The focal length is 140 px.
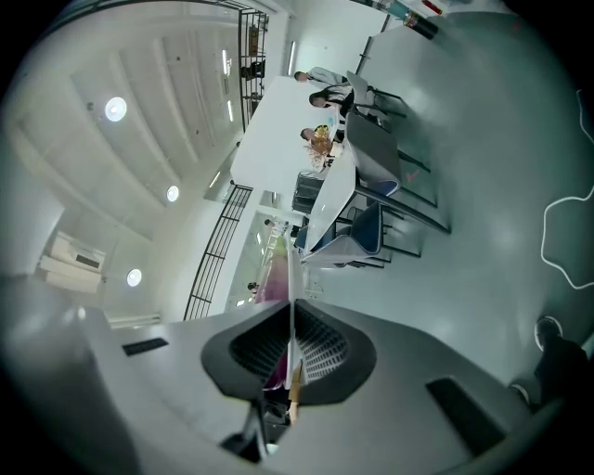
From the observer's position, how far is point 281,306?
3.65 inches

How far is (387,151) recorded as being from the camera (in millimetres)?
545

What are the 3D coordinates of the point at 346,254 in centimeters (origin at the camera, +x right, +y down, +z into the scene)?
(28.6, 11.3, 77.4)

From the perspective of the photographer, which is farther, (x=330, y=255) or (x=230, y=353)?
(x=330, y=255)

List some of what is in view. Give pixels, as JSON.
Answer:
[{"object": "eggplant", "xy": [273, 271]}]

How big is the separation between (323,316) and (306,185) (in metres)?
3.658

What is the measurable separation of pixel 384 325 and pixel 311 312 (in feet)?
0.146

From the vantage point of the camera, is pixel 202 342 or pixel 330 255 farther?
pixel 330 255

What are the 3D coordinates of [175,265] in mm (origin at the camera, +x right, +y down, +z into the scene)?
(-3149, 805, 2949)

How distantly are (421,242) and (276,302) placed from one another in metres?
1.095

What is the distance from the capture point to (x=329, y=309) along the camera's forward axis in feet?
0.281

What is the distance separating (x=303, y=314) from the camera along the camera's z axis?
0.291 ft

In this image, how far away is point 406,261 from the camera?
87.0 centimetres

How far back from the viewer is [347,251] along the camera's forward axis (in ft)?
2.515

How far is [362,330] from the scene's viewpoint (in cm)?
6.1

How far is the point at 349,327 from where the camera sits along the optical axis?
0.065 meters

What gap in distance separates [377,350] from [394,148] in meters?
0.860

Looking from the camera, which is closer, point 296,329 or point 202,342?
point 202,342
